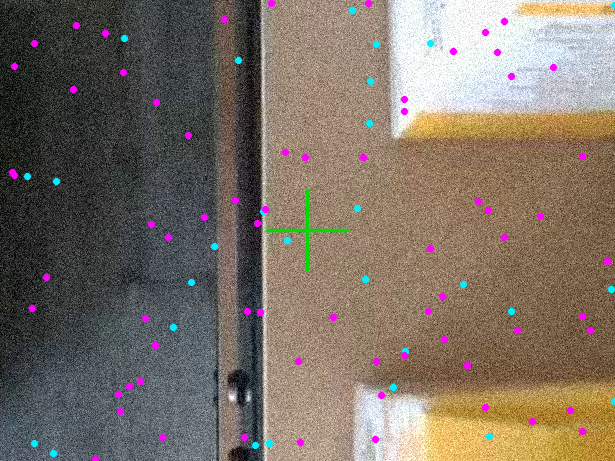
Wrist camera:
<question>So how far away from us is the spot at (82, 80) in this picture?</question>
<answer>98.4 centimeters</answer>
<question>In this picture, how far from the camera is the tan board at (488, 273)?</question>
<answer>25.1 centimeters</answer>
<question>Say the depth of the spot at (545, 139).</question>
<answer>25.5 centimeters</answer>
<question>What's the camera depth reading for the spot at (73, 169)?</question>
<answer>97.3 centimeters</answer>
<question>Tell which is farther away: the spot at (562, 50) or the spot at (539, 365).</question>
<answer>the spot at (539, 365)</answer>
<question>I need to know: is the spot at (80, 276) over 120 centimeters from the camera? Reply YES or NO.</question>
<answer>NO</answer>
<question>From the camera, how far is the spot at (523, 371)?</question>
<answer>24.9 centimeters</answer>
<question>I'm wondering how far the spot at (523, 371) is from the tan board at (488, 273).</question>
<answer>2.3 centimeters</answer>
